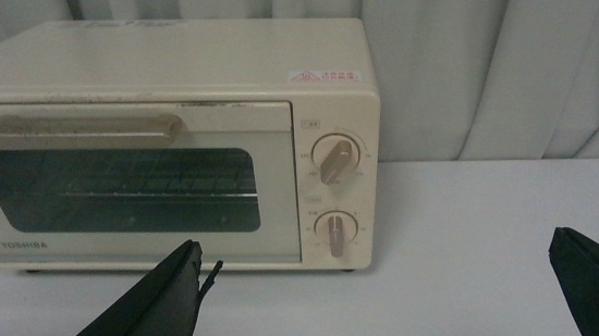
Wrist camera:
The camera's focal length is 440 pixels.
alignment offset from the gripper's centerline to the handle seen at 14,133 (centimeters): left by 21.6, then down by 6.7
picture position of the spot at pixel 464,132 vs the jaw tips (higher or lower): higher
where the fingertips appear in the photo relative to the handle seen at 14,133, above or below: below
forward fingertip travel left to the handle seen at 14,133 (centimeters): 17.8
